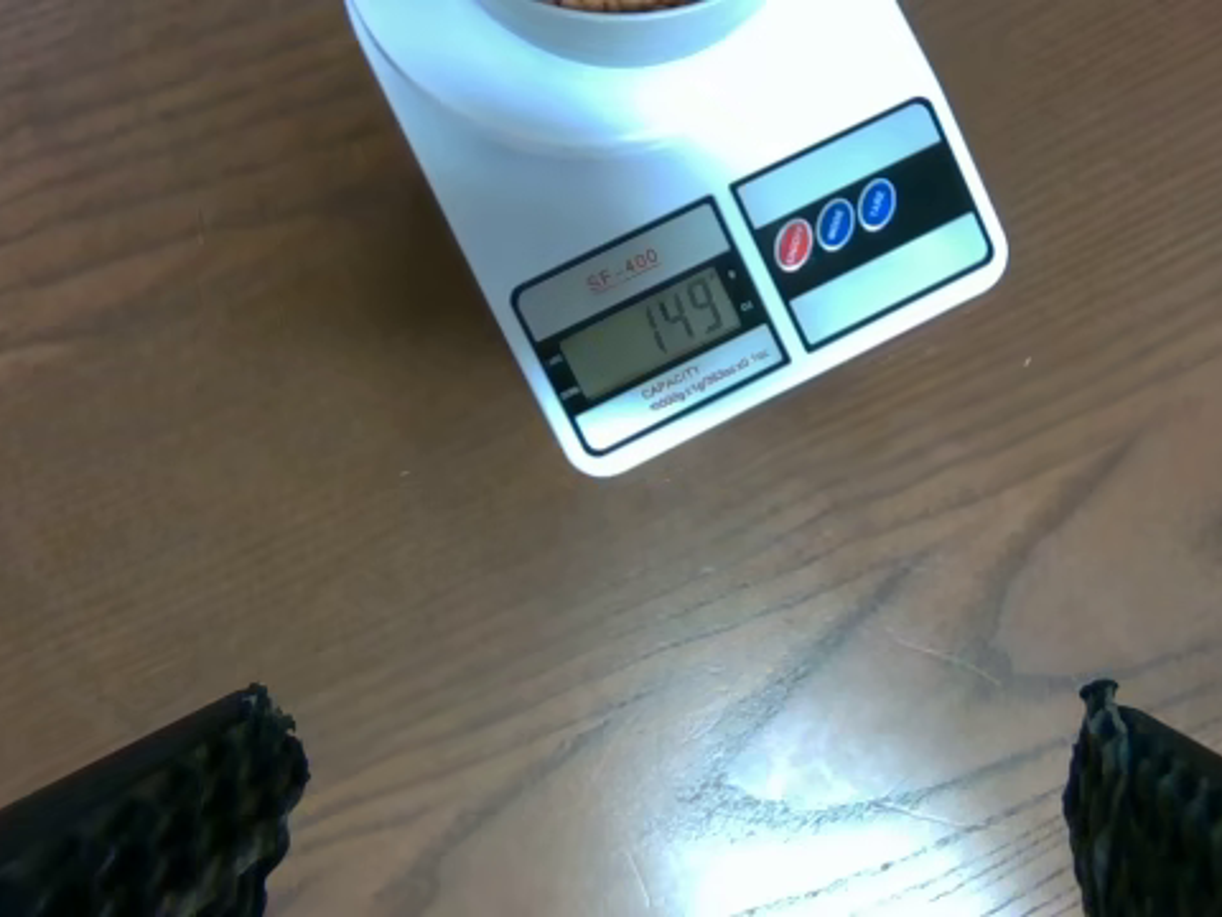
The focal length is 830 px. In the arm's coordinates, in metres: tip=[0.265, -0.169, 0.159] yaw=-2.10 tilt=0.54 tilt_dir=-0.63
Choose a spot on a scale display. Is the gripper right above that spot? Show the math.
Scale display: pixel (681, 317)
Where the gripper would land: (654, 609)
Gap right in the picture: about 0.007 m
Gap up in the picture: about 0.089 m
Picture right, in the arm's axes = (cos(yaw), sin(yaw)) = (cos(-2.10), sin(-2.10)) = (-0.505, -0.863)
Picture up, in the arm's axes = (-sin(yaw), cos(yaw)) = (0.863, -0.505)
Move = gap right * picture right + gap up * picture up = 0.007 * (-0.505, -0.863) + 0.089 * (0.863, -0.505) = (0.073, -0.051) m
Target = tip + move = (0.265, -0.169) + (0.073, -0.051) = (0.338, -0.220) m
Length of the move = sqrt(0.073^2 + (-0.051)^2) = 0.089 m
Lined up (within 0.02 m)? 0.089 >= 0.02, so no
